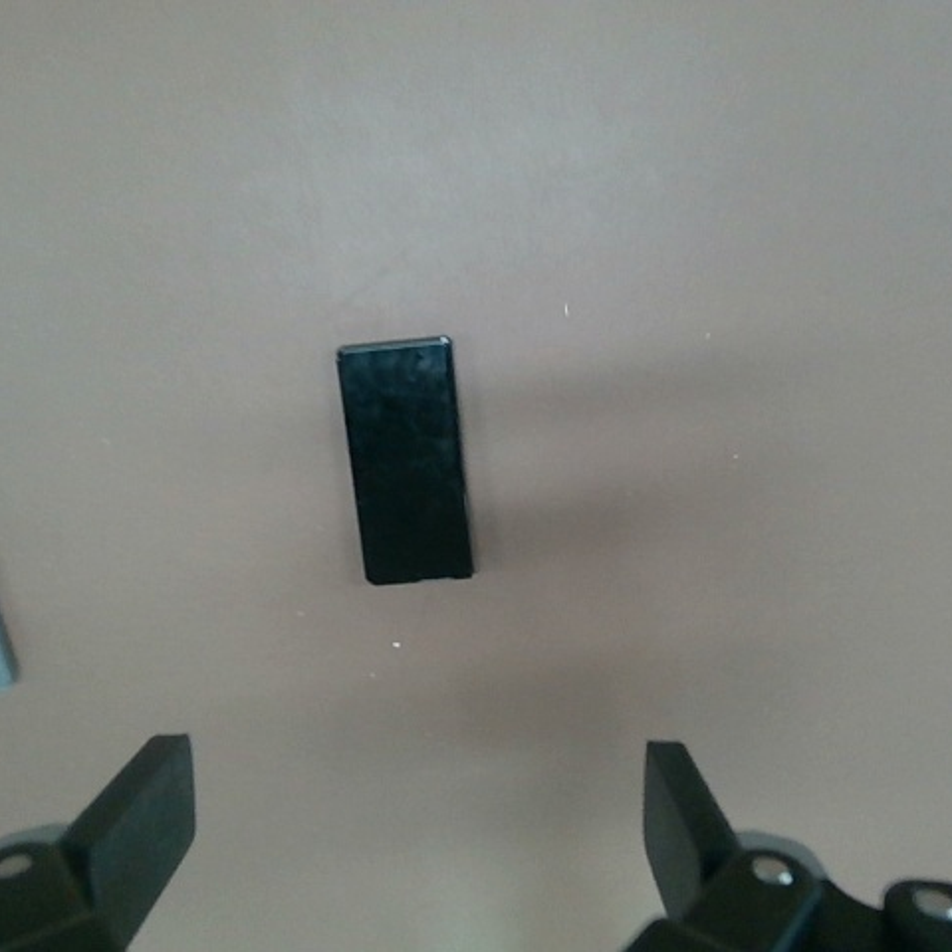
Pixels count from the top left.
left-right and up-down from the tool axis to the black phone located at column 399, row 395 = Left: 0.034 m and up: 0.075 m.
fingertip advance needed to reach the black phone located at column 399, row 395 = 0.326 m.
